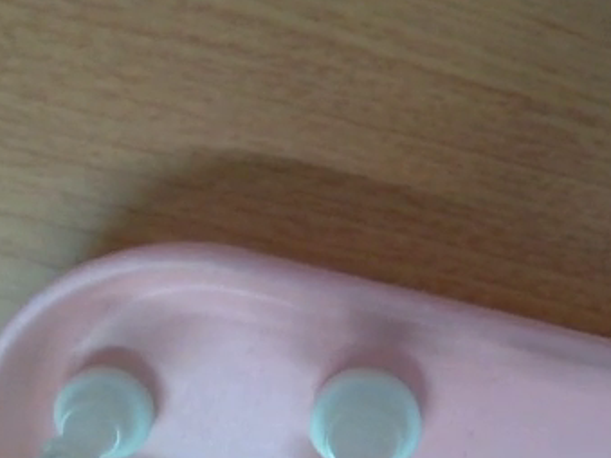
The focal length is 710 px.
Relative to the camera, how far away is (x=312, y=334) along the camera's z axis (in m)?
0.110

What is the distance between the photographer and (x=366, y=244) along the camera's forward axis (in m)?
0.108

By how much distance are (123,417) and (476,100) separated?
0.237 feet

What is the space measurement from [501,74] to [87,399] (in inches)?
3.12

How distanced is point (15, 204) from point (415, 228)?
62 millimetres

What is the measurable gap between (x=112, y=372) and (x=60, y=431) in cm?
1.4

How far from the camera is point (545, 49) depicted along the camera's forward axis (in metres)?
0.096

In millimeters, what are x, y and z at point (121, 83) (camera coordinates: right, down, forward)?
(-26, -21, 106)

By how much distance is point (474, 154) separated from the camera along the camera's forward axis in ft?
0.333

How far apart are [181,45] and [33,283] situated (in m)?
0.046

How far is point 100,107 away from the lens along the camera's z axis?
0.108 metres

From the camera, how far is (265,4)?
100 mm

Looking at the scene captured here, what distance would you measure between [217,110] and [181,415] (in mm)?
50

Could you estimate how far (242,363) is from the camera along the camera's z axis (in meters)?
0.114

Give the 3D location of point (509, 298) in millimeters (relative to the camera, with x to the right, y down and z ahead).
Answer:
(32, 11, 107)

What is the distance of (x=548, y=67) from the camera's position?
0.316ft

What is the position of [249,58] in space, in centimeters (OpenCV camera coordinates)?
(-0.8, -2.4, 10.2)

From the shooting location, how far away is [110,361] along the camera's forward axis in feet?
0.381
